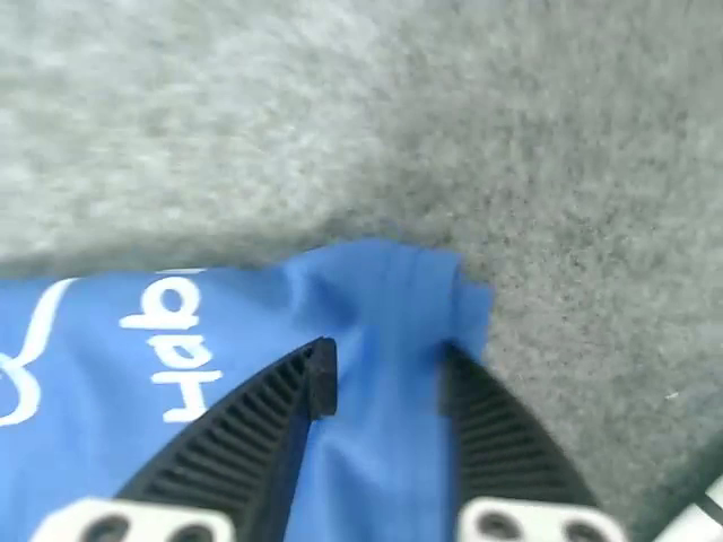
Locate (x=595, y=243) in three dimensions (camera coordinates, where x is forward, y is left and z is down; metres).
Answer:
(0.146, -0.064, -0.008)

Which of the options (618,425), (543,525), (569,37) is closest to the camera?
(543,525)

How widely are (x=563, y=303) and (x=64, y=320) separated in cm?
13.9

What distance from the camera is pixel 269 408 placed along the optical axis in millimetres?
106

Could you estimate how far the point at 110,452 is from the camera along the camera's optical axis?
140 mm

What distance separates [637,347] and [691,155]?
5.7 cm

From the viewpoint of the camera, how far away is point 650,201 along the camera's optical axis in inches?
5.58

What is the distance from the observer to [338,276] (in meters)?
0.134

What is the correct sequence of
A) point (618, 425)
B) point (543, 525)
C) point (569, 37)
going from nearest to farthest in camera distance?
point (543, 525) < point (569, 37) < point (618, 425)

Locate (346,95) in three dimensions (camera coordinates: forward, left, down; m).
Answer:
(0.135, 0.007, -0.047)

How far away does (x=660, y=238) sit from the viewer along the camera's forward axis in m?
0.145

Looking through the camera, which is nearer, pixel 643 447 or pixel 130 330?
pixel 130 330

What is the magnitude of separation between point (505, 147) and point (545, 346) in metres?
0.061

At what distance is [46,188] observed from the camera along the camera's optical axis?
0.144 metres

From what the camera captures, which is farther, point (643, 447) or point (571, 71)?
point (643, 447)

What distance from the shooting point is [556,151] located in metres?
0.138

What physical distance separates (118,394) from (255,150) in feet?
0.250

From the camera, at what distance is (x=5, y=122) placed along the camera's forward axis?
0.139 meters

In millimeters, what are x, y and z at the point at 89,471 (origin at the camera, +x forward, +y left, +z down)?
(141, 78, 55)

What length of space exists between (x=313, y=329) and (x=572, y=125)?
0.087m

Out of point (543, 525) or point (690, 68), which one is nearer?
point (543, 525)

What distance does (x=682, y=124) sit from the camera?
13.5 cm

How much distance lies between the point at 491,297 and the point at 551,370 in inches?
1.25
